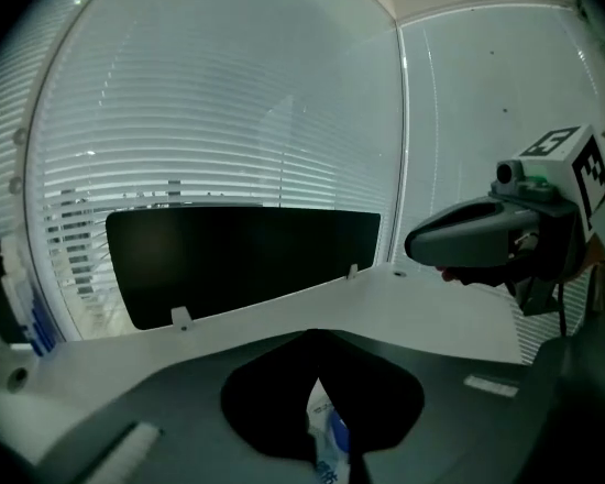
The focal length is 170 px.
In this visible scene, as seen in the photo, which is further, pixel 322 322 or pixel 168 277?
pixel 322 322

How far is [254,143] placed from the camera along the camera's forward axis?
1.055ft

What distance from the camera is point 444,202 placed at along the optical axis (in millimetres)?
566

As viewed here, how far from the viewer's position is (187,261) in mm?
284

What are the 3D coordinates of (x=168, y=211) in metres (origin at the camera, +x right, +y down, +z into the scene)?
(-0.234, -0.055, 0.251)

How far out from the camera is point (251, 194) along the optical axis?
345 millimetres

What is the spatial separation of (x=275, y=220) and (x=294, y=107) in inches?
11.15

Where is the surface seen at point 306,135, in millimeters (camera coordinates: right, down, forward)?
(6, -270, 385)

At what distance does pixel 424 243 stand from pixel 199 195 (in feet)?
1.142

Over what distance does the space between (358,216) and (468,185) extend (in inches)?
20.00

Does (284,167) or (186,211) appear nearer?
(186,211)

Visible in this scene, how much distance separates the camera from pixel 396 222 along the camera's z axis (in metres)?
0.735

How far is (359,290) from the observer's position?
506 mm

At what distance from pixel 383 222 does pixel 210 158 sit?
672 mm

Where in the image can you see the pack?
(328,448)

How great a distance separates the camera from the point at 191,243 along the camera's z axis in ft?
0.932

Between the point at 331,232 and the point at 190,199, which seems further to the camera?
the point at 331,232

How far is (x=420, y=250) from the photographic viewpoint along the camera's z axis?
4.30 inches
